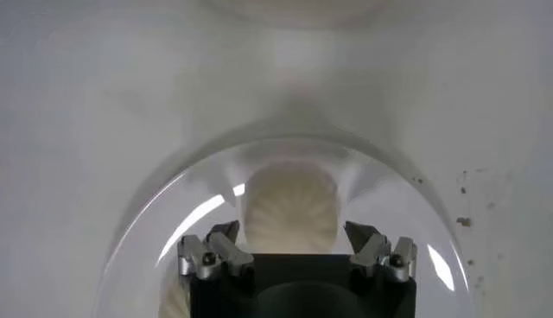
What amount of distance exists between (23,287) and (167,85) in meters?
0.215

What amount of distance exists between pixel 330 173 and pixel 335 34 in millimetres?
133

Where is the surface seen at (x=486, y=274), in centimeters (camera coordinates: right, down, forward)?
(19.7, 10.9, 26.7)

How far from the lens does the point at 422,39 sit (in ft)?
0.894

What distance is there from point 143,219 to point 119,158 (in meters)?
0.064

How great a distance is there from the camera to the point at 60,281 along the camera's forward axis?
0.805 ft

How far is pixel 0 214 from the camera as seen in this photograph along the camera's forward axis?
0.805ft

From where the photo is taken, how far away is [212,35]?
26.2 centimetres

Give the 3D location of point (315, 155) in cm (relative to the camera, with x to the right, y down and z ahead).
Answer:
(3.0, -0.4, 23.6)

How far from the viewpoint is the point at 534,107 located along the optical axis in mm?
276

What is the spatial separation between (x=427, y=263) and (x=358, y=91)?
171 mm

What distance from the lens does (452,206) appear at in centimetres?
26.8

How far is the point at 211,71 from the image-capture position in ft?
0.854

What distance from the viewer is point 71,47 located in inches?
10.06

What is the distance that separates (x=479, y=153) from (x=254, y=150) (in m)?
0.217

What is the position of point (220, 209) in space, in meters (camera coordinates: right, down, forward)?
(-0.050, 0.042, 0.242)

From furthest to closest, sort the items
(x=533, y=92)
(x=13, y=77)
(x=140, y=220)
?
(x=533, y=92) → (x=13, y=77) → (x=140, y=220)

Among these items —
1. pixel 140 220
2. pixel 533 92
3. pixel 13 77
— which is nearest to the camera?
pixel 140 220

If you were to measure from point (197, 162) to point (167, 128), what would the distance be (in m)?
0.041

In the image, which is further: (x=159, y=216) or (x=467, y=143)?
(x=467, y=143)

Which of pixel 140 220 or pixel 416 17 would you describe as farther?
pixel 416 17

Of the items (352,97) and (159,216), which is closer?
(159,216)

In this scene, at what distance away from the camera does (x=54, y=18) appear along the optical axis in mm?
256
